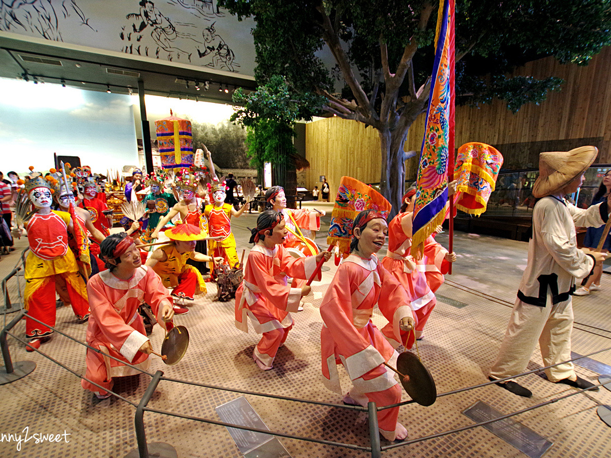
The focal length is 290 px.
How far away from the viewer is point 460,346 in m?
2.81

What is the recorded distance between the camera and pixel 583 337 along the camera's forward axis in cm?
298

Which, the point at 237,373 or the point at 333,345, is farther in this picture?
the point at 237,373

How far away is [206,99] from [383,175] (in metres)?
8.81

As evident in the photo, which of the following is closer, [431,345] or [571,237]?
[571,237]

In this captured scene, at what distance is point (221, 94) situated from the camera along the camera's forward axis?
39.5ft

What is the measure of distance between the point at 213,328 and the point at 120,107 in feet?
37.8

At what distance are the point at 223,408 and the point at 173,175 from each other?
157 inches

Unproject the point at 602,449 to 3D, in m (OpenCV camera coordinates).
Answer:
(1.73, 1.29, 1.71)

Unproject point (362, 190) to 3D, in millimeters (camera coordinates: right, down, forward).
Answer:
(460, -313, 2347)

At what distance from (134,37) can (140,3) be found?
2.90ft

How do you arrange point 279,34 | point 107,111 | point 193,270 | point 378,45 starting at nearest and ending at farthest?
point 193,270
point 279,34
point 378,45
point 107,111

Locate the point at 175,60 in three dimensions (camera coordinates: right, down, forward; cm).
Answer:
(-404, -523, 878)

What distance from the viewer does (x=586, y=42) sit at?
5713 millimetres

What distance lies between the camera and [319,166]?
53.5 ft

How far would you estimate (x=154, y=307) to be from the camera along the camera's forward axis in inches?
80.0

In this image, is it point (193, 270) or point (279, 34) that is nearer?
point (193, 270)

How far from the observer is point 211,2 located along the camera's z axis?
8.74m

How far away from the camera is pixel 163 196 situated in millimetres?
4813

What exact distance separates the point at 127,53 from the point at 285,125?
5.31 m

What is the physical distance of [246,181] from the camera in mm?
4542

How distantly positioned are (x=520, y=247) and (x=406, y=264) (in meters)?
5.96

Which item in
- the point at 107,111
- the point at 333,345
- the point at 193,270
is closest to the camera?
the point at 333,345
